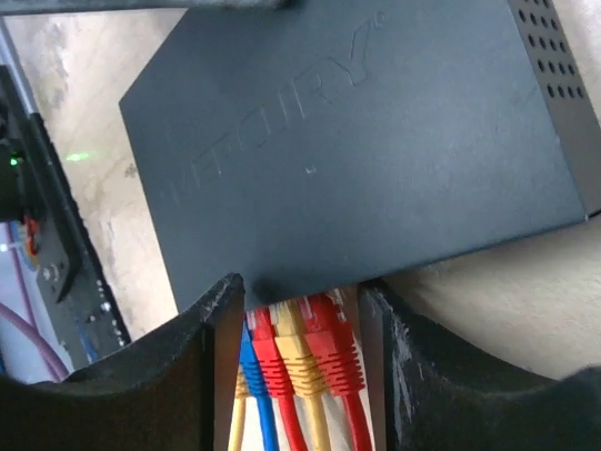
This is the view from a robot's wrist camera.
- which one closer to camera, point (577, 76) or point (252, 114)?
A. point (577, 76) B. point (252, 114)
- A
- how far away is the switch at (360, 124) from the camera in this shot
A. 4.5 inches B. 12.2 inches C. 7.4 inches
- A
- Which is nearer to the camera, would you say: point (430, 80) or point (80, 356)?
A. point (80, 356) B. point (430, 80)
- B
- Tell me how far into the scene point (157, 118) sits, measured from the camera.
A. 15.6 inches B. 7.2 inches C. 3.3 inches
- B
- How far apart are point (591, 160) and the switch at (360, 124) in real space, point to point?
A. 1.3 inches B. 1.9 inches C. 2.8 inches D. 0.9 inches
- B
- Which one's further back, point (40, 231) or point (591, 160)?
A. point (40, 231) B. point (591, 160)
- A
